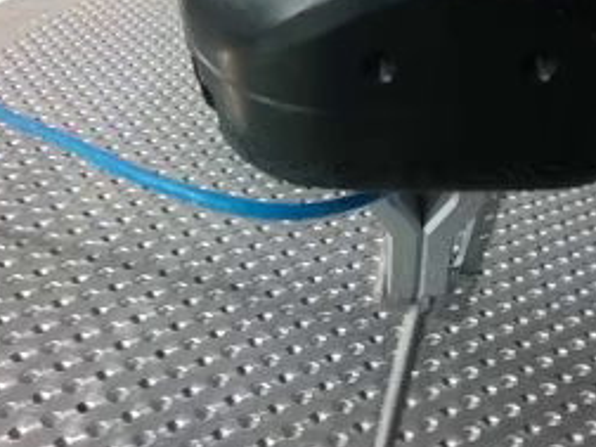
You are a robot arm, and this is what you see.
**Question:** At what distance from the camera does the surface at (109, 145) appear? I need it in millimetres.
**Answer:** It's about 516 millimetres away.

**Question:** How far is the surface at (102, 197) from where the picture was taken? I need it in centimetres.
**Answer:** Close to 46.3 centimetres.

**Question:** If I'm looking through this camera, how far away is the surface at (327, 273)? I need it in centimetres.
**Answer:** Around 42.1 centimetres.

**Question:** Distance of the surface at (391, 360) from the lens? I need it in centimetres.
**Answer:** Roughly 36.3 centimetres from the viewpoint.

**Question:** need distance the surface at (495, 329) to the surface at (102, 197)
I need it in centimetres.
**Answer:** Around 25.3 centimetres.

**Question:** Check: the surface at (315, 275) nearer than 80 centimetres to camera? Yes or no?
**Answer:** yes

